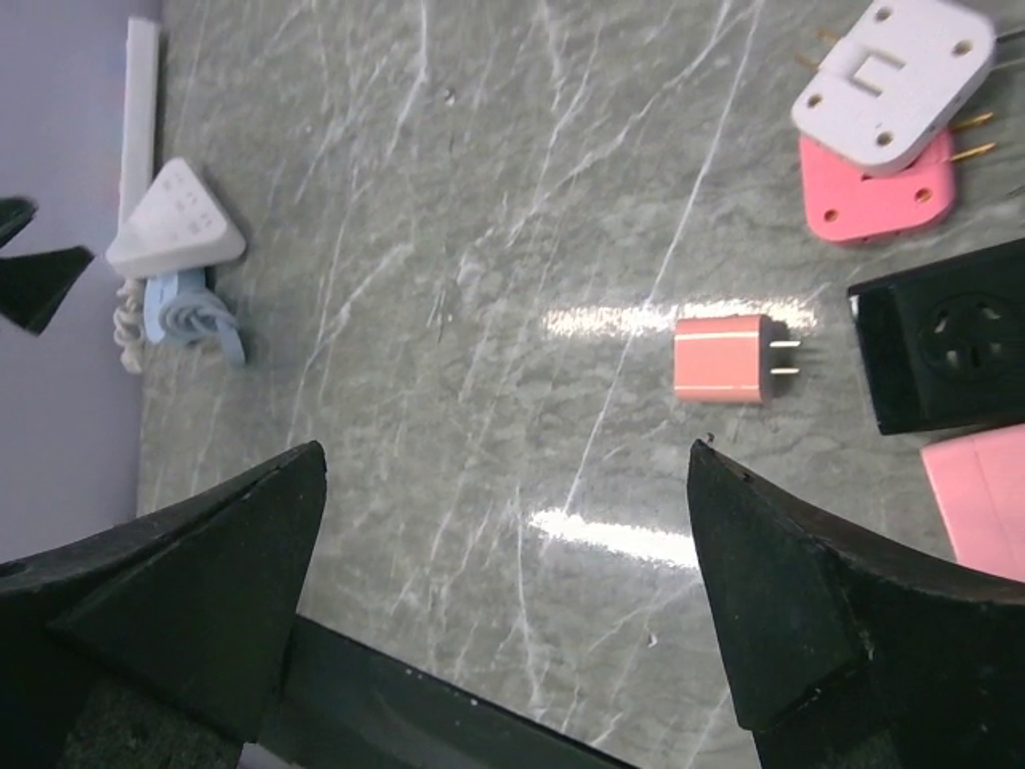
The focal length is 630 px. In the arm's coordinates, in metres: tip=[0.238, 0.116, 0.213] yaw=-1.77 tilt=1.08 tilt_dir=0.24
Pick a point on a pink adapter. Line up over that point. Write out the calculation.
Pink adapter: at (977, 471)
Where the gripper would land: (778, 437)
Error right in the image ≈ 0.083 m
Error up in the image ≈ -0.009 m
Image right, in the arm's axes = (cos(yaw), sin(yaw)) = (cos(-1.77), sin(-1.77)) = (-0.198, -0.980)
Image up, in the arm's axes = (-sin(yaw), cos(yaw)) = (0.980, -0.198)
Move = error right · image right + error up · image up = 0.083 · (-0.198, -0.980) + (-0.009) · (0.980, -0.198) = (-0.025, -0.080) m
Target = tip + move = (0.238, 0.116) + (-0.025, -0.080) = (0.213, 0.036) m
Length of the move = √((-0.025)² + (-0.080)²) = 0.084 m
Already lined up (within 0.02 m)? 0.084 ≥ 0.02, so no
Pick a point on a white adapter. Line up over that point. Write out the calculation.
White adapter: at (891, 84)
Where the gripper would land: (778, 437)
Error right in the image ≈ 0.058 m
Error up in the image ≈ 0.146 m
Image right, in the arm's axes = (cos(yaw), sin(yaw)) = (cos(-1.77), sin(-1.77)) = (-0.198, -0.980)
Image up, in the arm's axes = (-sin(yaw), cos(yaw)) = (0.980, -0.198)
Move = error right · image right + error up · image up = 0.058 · (-0.198, -0.980) + 0.146 · (0.980, -0.198) = (0.132, -0.086) m
Target = tip + move = (0.238, 0.116) + (0.132, -0.086) = (0.370, 0.030) m
Length of the move = √(0.132² + (-0.086)²) = 0.158 m
Already lined up (within 0.02 m)? 0.158 ≥ 0.02, so no
